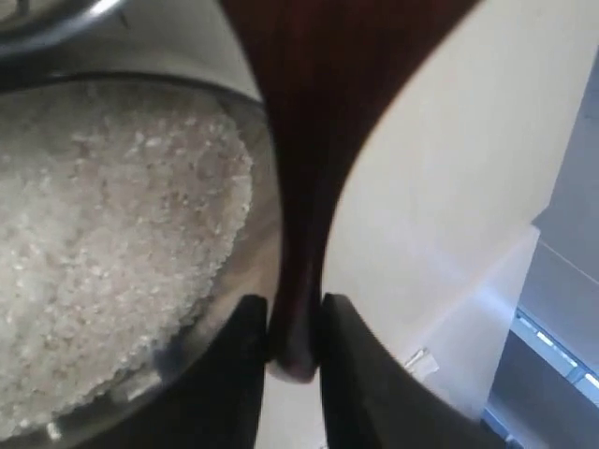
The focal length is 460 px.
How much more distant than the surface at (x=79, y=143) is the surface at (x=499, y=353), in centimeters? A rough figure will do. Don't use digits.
ninety-three centimetres
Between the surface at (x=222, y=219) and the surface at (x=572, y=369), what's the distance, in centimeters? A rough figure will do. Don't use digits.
two hundred twenty centimetres
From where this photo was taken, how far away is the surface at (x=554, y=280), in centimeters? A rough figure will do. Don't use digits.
one hundred fifty-five centimetres
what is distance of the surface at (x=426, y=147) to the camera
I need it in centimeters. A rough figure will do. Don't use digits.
twenty-nine centimetres
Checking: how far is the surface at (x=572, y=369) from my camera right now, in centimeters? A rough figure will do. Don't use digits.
one hundred ninety-one centimetres
